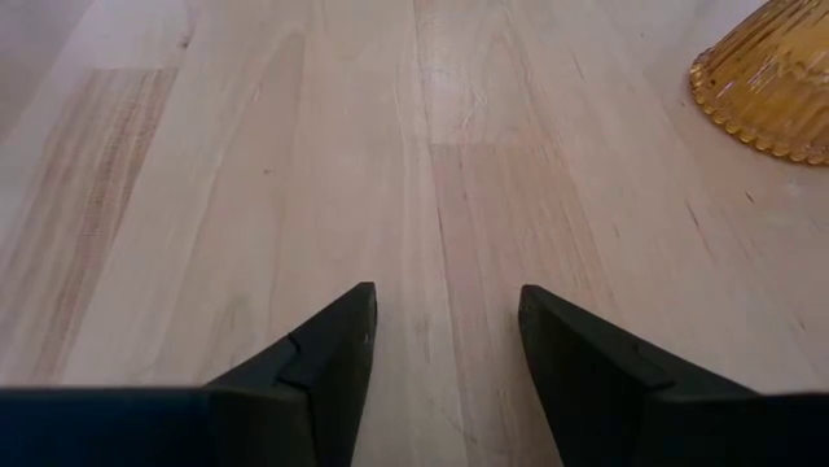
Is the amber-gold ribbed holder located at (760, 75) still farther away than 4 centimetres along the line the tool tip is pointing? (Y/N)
Y
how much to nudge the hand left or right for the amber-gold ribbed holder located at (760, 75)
Right 11.4 centimetres
